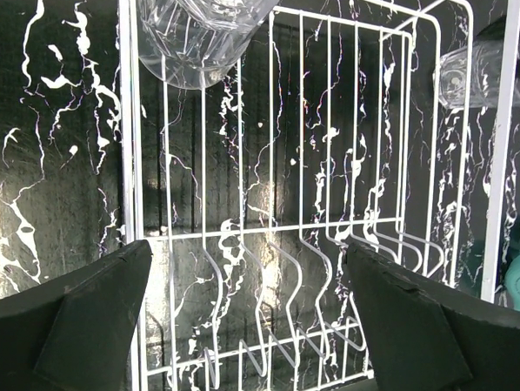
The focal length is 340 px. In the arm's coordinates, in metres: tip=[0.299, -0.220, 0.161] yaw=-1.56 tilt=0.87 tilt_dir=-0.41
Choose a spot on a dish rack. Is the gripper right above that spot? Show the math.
Dish rack: pixel (254, 360)
Going straight down, the gripper lands at: (172, 213)
Error right in the image ≈ 0.077 m
Error up in the image ≈ -0.146 m
Image right, in the arm's axes = (cos(yaw), sin(yaw)) = (cos(-1.56), sin(-1.56)) = (0.011, -1.000)
Image up, in the arm's axes = (-sin(yaw), cos(yaw)) = (1.000, 0.011)
Move = error right × image right + error up × image up = 0.077 × (0.011, -1.000) + (-0.146) × (1.000, 0.011) = (-0.145, -0.079) m
Target = tip + move = (0.299, -0.220) + (-0.145, -0.079) = (0.154, -0.299) m
Length of the move = √((-0.145)² + (-0.079)²) = 0.165 m
Lined up (within 0.02 m)? 0.165 ≥ 0.02, so no
